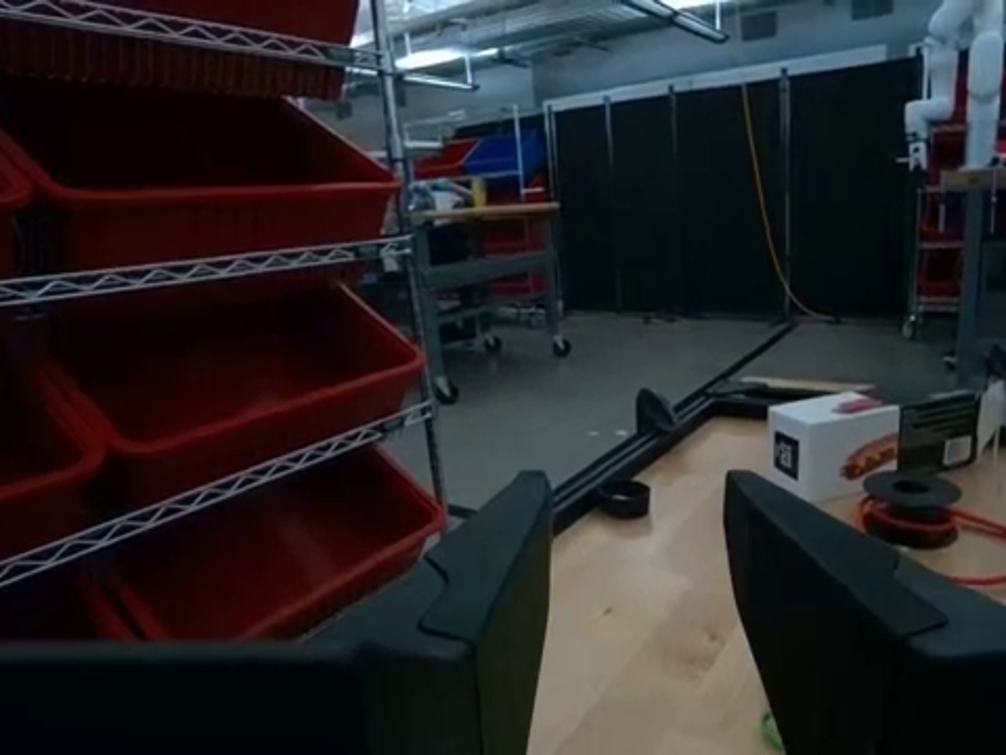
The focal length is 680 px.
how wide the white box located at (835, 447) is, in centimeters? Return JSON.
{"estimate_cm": 11}
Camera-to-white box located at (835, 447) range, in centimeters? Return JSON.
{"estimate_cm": 56}
